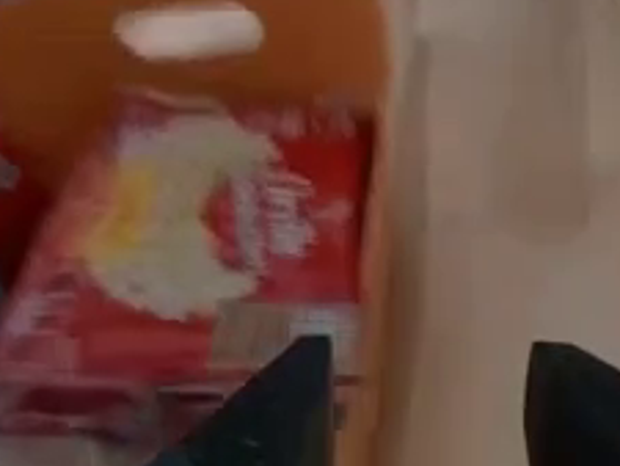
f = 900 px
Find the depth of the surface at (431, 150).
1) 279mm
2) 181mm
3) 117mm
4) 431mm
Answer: 4
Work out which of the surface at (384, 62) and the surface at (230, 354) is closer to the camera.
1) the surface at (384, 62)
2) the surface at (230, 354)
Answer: 2
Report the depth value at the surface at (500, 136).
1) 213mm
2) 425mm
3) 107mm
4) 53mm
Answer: 2
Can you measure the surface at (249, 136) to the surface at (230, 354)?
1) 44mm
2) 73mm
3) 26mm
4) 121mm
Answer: 4
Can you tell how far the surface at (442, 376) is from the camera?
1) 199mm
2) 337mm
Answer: 2
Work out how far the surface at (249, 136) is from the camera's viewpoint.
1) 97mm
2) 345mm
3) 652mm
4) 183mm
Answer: 2
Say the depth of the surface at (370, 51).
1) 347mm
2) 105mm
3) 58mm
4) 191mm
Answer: 1
